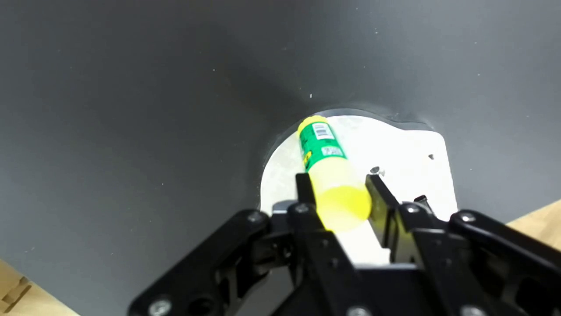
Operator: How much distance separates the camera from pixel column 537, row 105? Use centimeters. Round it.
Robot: Looks like 27 centimeters.
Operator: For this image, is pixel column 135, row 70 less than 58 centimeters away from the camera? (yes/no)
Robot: yes
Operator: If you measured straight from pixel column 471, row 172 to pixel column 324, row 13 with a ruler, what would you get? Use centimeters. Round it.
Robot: Straight line: 20 centimeters.
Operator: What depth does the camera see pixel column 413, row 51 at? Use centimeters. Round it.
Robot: Approximately 25 centimeters.
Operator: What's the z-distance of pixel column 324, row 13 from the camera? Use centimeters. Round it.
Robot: Roughly 24 centimeters from the viewpoint.
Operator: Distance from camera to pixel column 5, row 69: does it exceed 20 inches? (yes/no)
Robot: no
